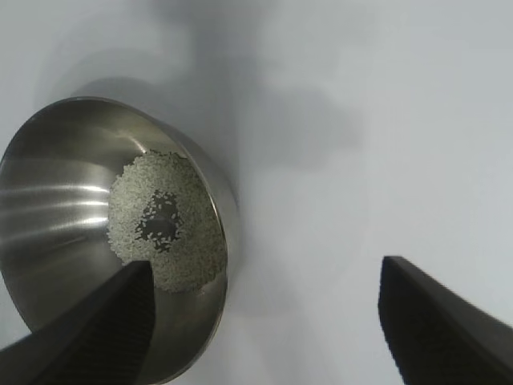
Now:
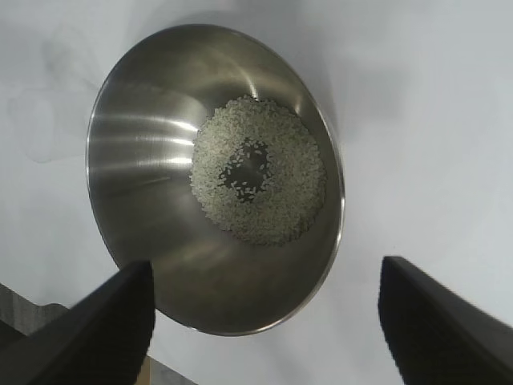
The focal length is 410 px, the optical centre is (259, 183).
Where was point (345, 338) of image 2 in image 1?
[270, 371]
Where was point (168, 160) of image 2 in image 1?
[82, 221]
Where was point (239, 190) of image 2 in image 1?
[155, 241]
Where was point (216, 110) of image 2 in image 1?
[124, 167]
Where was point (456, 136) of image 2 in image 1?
[335, 169]
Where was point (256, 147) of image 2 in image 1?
[165, 198]
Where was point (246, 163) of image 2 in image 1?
[159, 214]
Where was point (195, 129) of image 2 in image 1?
[106, 189]
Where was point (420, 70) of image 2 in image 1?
[297, 115]
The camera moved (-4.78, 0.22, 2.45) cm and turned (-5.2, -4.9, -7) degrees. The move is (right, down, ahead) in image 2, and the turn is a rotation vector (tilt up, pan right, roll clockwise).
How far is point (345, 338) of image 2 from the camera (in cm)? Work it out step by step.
Same point in image 1: (270, 371)
Lens distortion: small
With the camera's turn undone = (270, 371) rotated by (5.2, 4.9, 7) degrees = (284, 330)
Shift in x = 284 − 345 = -61 px
Pixels from centre = 284 − 259 = 25 px
Depth = (focal length × move right − pixels from centre × move ahead) ÷ shift = (410 × (-4.78) − 25 × 2.45) ÷ (-61) = (-1959.8 − 61.25) ÷ (-61) = -2021.05 ÷ (-61) = 33.1 cm
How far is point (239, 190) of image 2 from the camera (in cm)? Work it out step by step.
Same point in image 1: (155, 241)
Lens distortion: small
With the camera's turn undone = (155, 241) rotated by (5.2, 4.9, 7) degrees = (188, 192)
Shift in x = 188 − 239 = -51 px
Pixels from centre = 188 − 259 = -71 px
Depth = (focal length × move right − pixels from centre × move ahead) ÷ shift = (410 × (-4.78) − (-71) × 2.45) ÷ (-51) = (-1959.8 − (-173.95)) ÷ (-51) = -1785.85 ÷ (-51) = 35.0 cm
